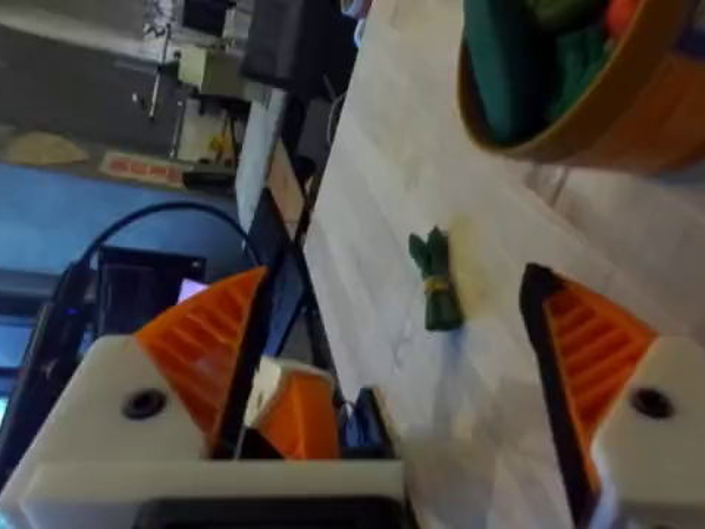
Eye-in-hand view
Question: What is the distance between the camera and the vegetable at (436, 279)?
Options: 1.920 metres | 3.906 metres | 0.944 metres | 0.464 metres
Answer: 0.464 metres

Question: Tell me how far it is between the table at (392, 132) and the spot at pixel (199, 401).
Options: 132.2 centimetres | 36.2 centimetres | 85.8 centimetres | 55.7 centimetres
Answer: 55.7 centimetres

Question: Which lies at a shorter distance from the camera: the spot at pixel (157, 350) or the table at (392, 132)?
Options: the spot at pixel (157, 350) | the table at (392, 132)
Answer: the spot at pixel (157, 350)

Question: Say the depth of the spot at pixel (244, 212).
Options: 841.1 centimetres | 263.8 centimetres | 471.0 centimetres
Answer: 263.8 centimetres

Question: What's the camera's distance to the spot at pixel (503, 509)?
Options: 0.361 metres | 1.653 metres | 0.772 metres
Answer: 0.361 metres

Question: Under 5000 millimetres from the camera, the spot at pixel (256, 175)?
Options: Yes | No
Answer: Yes

